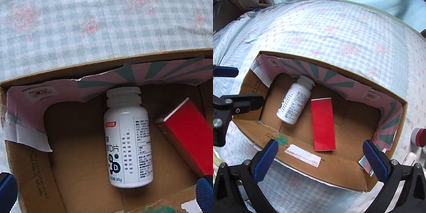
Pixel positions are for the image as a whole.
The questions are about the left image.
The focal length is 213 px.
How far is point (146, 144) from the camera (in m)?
0.211
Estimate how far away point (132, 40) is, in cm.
25.7
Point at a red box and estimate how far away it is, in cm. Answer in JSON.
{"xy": [197, 142], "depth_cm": 21.8}
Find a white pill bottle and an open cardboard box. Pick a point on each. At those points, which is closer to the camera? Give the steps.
White pill bottle: pixel (129, 142), depth ≈ 20.4 cm
Open cardboard box: pixel (39, 187), depth ≈ 18.1 cm
Depths: 18.1 < 20.4
Answer: open cardboard box
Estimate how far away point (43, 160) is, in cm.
20.8
